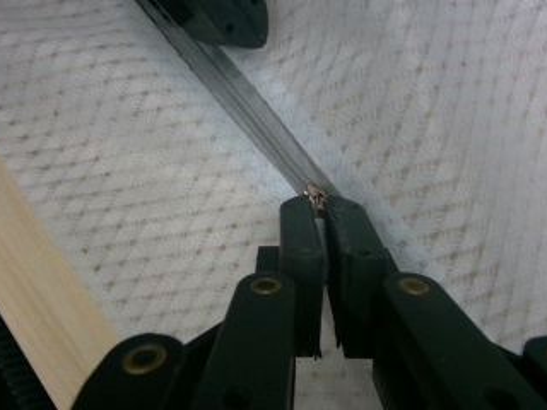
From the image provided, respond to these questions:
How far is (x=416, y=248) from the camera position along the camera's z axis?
0.11 meters

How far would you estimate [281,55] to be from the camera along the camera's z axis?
0.12 m

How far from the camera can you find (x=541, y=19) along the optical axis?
10.8 centimetres

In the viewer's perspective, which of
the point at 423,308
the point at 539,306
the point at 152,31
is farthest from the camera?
the point at 152,31

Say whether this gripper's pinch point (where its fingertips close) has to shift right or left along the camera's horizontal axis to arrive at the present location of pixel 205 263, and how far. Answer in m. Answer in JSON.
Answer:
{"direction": "left", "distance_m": 0.034}

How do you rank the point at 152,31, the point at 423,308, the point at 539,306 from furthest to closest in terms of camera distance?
the point at 152,31 > the point at 539,306 > the point at 423,308

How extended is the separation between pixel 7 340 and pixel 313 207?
11.7 cm

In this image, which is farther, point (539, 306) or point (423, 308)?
point (539, 306)

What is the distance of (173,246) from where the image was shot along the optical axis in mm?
118

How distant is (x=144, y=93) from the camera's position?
12.2 centimetres

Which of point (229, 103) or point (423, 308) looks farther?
point (229, 103)

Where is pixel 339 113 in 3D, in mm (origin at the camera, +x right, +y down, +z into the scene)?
(21, -29, 116)

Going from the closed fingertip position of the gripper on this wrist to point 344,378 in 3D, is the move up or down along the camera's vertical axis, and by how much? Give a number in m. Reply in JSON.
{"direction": "down", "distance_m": 0.038}

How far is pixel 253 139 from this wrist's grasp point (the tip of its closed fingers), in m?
0.03

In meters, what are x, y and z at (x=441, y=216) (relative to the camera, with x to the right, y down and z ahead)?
(0.051, 0.003, 0.110)

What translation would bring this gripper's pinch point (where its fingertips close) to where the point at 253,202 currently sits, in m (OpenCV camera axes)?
(-0.019, -0.007, 0.000)

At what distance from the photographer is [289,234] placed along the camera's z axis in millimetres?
78

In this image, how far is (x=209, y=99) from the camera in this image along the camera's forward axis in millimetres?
122

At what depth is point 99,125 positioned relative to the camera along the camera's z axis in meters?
0.12

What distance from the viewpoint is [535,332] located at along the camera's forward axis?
105 mm

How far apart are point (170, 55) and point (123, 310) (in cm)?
8.4

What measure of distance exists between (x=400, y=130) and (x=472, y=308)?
0.06 m

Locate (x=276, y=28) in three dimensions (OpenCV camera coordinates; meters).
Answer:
(0.001, -0.057, 0.119)

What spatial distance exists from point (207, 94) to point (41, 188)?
63mm

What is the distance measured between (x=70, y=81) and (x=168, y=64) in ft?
0.11

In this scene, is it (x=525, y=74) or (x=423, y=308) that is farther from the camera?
(x=525, y=74)

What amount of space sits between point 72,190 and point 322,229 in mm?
85
